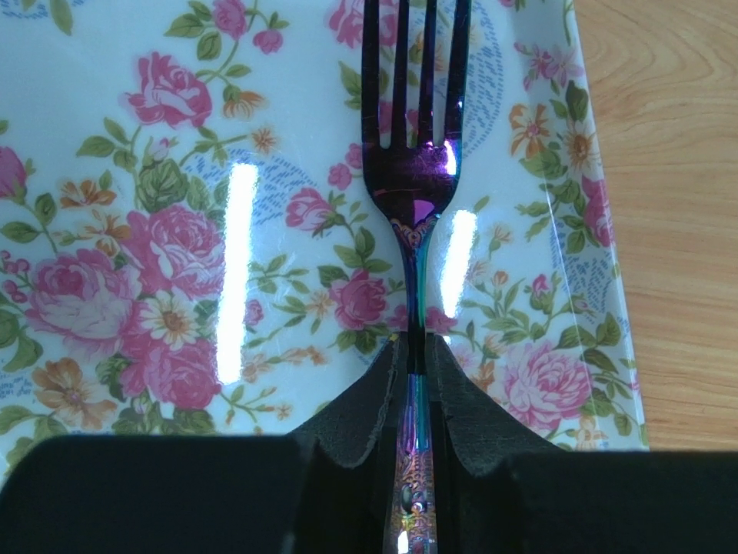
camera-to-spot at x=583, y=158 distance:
12 cm
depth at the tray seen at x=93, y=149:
14 cm
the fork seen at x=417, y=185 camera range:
13 cm
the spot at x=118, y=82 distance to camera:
13 cm
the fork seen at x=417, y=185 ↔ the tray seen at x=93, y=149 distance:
8 cm
